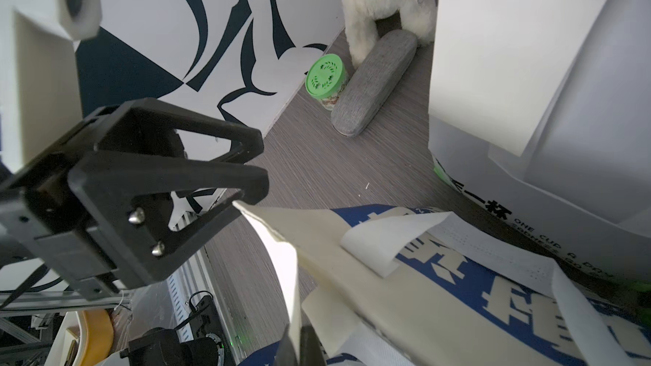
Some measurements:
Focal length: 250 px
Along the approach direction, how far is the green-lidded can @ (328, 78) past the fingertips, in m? 0.356 meters
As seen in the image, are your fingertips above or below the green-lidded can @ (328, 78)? below
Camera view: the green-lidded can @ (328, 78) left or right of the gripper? right
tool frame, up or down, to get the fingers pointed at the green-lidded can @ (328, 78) up
